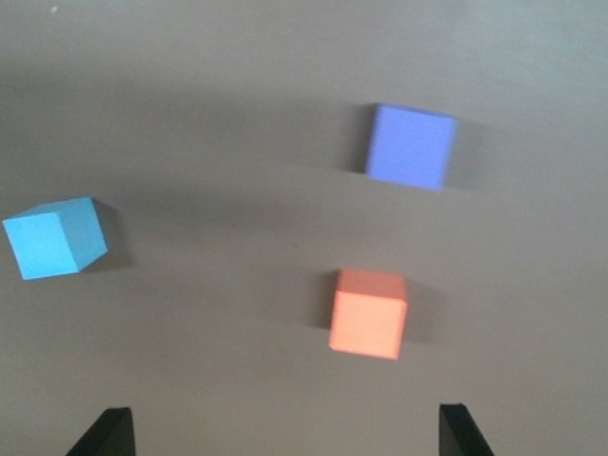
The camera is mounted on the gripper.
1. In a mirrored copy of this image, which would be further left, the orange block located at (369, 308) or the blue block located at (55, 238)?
The orange block
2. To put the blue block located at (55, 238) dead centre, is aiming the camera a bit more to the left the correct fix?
Yes
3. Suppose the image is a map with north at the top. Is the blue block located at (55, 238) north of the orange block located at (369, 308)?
Yes
